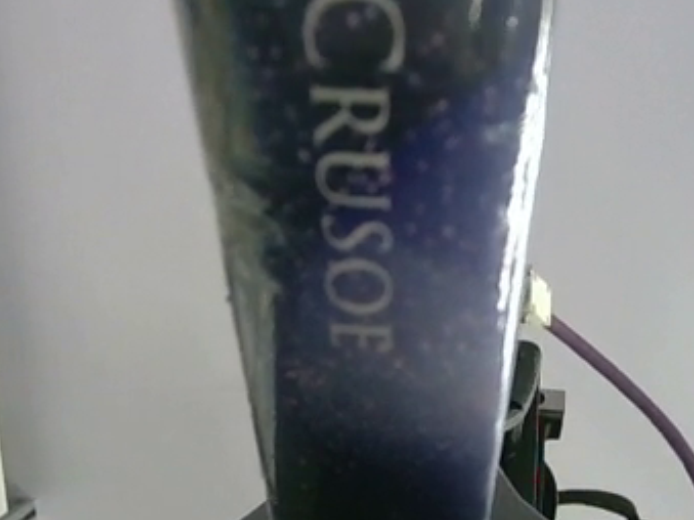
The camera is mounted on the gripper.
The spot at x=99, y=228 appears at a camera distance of 0.857 m.
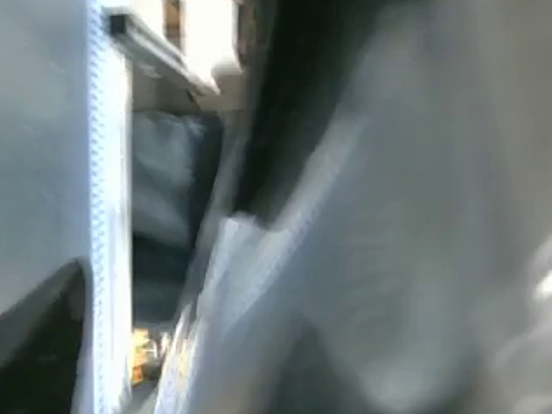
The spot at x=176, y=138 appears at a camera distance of 1.068 m.
